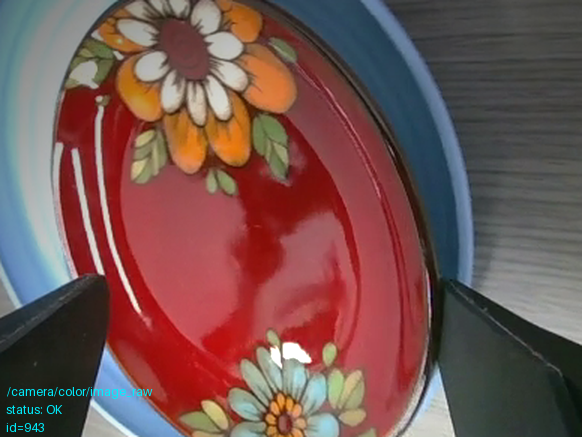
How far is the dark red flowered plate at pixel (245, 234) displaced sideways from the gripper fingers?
Left 0.6 cm
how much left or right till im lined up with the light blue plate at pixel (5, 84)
Left 9.9 cm
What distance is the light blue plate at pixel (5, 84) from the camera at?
About 21.8 cm
